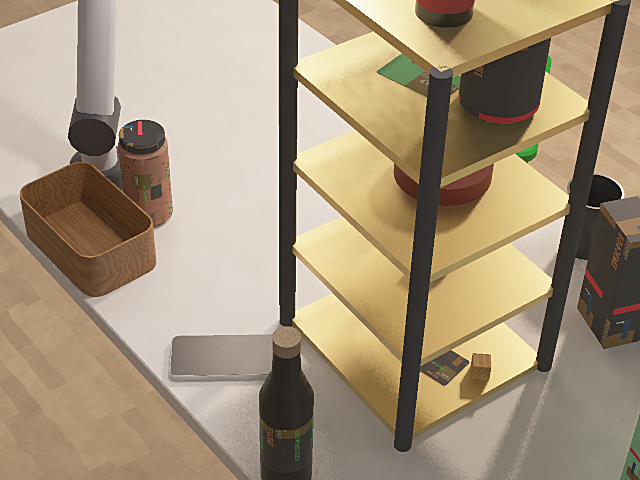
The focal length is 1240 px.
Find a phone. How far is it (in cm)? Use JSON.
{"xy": [220, 357], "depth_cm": 156.3}
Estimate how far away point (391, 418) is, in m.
1.490
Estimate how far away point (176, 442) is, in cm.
262.7
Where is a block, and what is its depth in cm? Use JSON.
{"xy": [480, 366], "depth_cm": 152.4}
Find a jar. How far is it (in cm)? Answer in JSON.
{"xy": [146, 168], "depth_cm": 167.6}
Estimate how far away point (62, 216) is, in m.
1.763
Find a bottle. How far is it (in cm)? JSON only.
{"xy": [286, 412], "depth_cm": 132.5}
